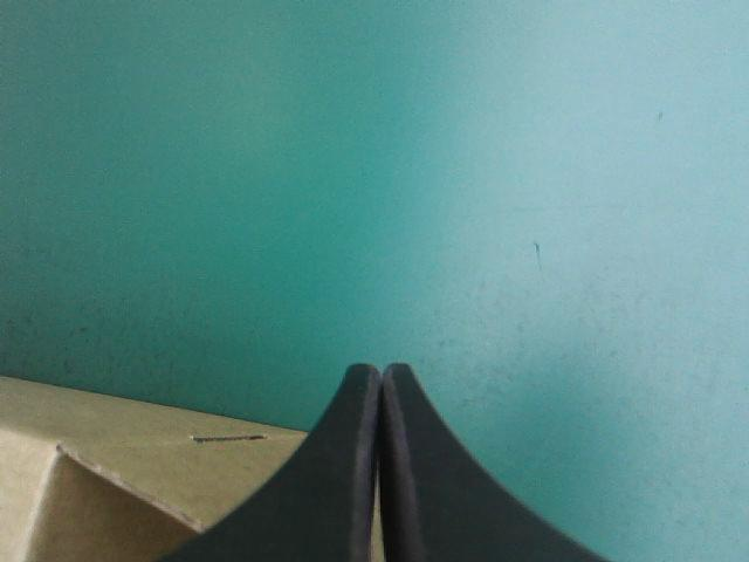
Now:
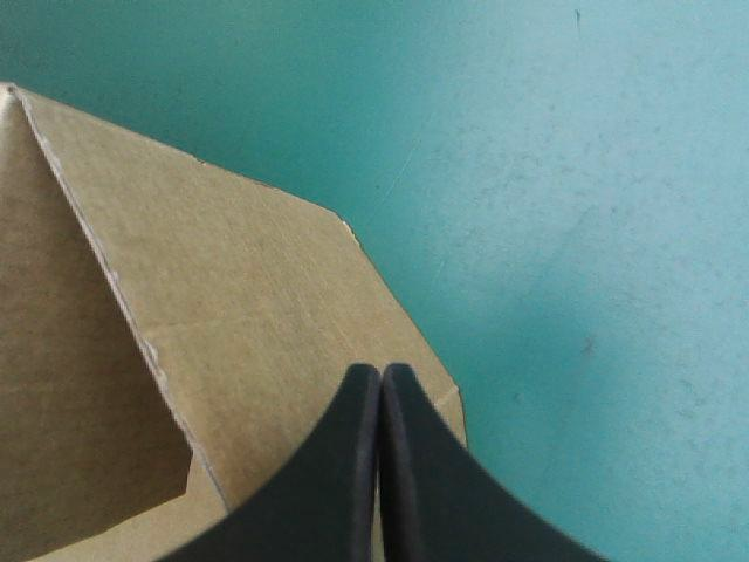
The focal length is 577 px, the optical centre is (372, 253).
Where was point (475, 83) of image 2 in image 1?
[450, 301]
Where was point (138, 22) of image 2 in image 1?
[159, 235]
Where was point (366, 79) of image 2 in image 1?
[356, 292]
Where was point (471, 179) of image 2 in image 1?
[449, 387]
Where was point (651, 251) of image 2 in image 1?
[612, 463]
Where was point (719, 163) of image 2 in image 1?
[665, 384]
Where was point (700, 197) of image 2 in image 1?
[651, 414]
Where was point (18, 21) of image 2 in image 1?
[52, 228]
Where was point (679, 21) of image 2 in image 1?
[620, 257]
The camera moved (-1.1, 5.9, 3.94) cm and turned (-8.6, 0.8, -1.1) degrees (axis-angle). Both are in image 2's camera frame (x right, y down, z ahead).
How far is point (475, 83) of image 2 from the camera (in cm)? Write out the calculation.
Same point in image 1: (450, 301)
Lens distortion: small
Without the rotation = (450, 301) rotated by (8.6, -0.8, 1.1) degrees = (442, 216)
Disparity in y = 216 - 83 = 133 px
Pixels from centre = 216 - 253 = -37 px
Depth = (focal length × move down - pixels from centre × move ahead) / disparity = (577 × 5.9 - (-37) × 3.94) / 133 = (3404.3 - (-145.78)) / 133 = 3550.08 / 133 = 26.7 cm
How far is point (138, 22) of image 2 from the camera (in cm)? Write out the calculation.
Same point in image 1: (159, 235)
Lens distortion: small
Without the rotation = (159, 235) rotated by (8.6, -0.8, 1.1) degrees = (147, 143)
Disparity in y = 143 - 22 = 121 px
Pixels from centre = 143 - 253 = -110 px
Depth = (focal length × move down - pixels from centre × move ahead) / disparity = (577 × 5.9 - (-110) × 3.94) / 121 = (3404.3 - (-433.4)) / 121 = 3837.7 / 121 = 31.7 cm
